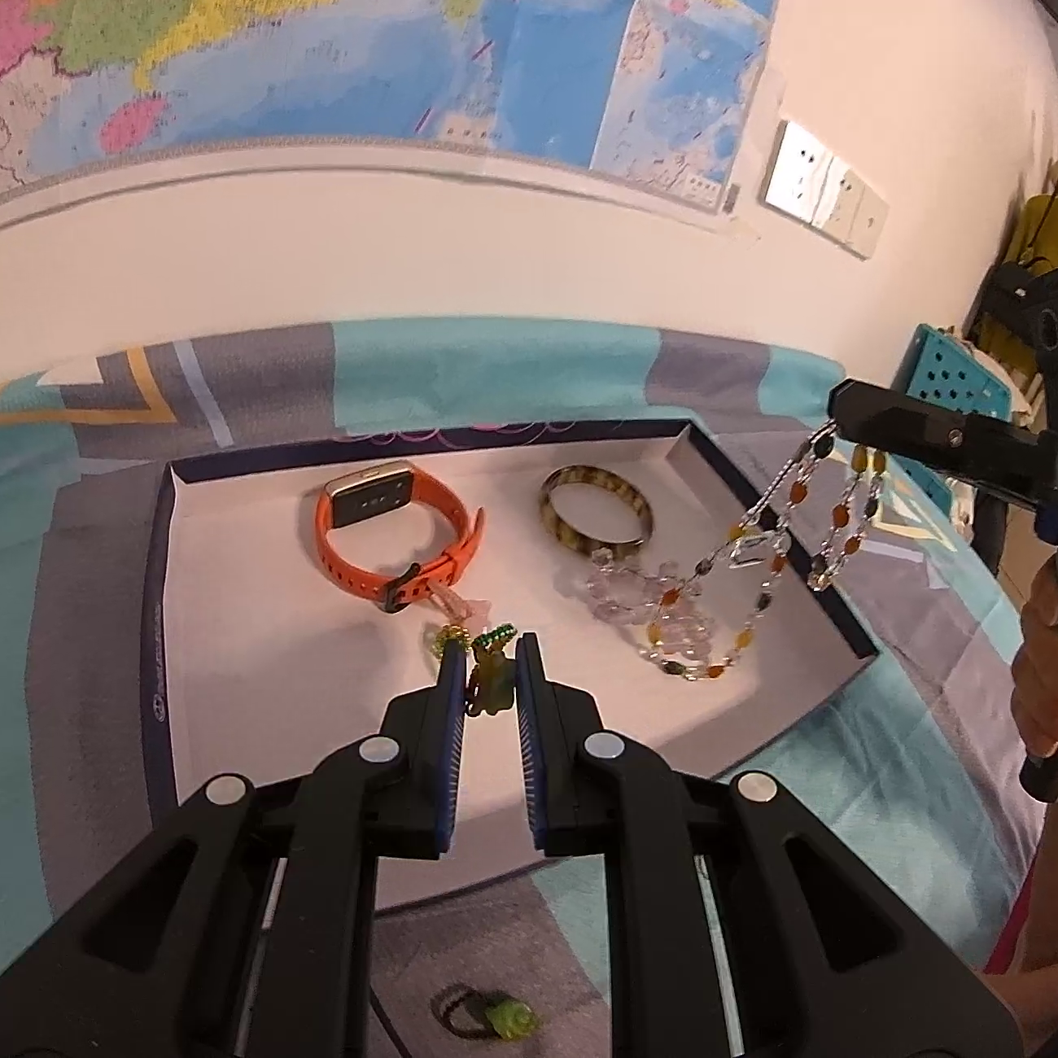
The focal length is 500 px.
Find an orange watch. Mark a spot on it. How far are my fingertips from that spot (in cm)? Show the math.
Where the fingertips would meet: pixel (484, 654), depth: about 13.1 cm
Orange watch: pixel (366, 494), depth: about 21.2 cm
Ahead = object depth - fingertip depth = 21.2 - 13.1 = 8.1 cm
Right of the fingertips: about -5.1 cm
Down from the fingertips: about -4.8 cm
Distance = sqrt(ahead^2 + right^2 + down^2) = sqrt(8.1^2 + (-5.1)^2 + (-4.8)^2) = 10.7 cm
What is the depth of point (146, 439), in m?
0.245
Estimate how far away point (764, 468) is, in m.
0.330
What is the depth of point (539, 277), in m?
0.311
